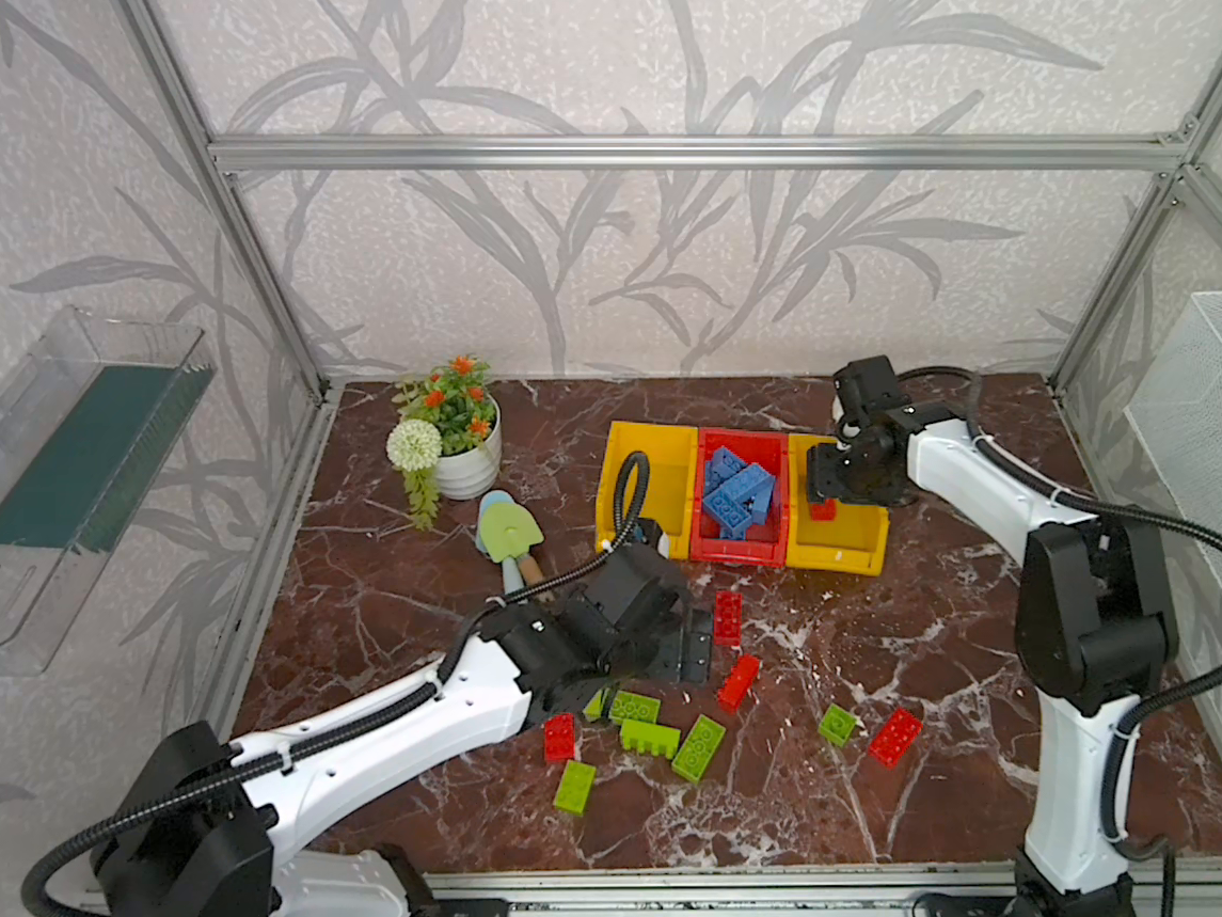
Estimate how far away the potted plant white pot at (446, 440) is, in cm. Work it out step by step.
Opposite edges: (390, 460), (501, 421)
Real size ~ 14.9 cm
Size in pixels = sqrt((501 - 390)**2 + (460 - 421)**2) = 118 px
Focal length ~ 790 px
Depth = focal length * real size / size in pixels = 790 * 14.9 / 118 = 99.8 cm
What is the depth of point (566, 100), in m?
0.931
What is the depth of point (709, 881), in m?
0.805
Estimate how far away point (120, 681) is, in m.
0.839
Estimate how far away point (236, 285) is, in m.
1.058
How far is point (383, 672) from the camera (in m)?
0.931
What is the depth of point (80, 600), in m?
0.619
